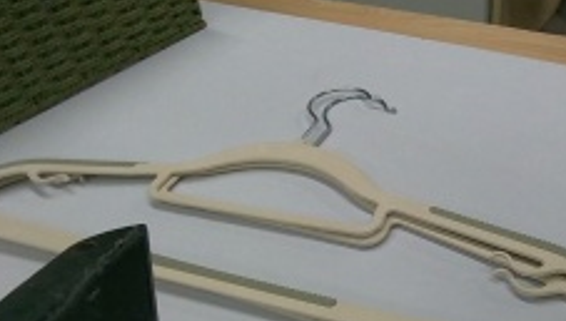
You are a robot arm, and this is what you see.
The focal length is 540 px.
Point (140, 103) has a depth from the camera of 0.468m.
Point (155, 187) and point (283, 78) are 0.157m apart.
Looking through the camera, point (155, 187) is about 0.360m away.
Along the camera's viewing axis, point (315, 80) is 0.450m out.
In this photo, of point (280, 294) and point (283, 113), the more distant one is point (283, 113).
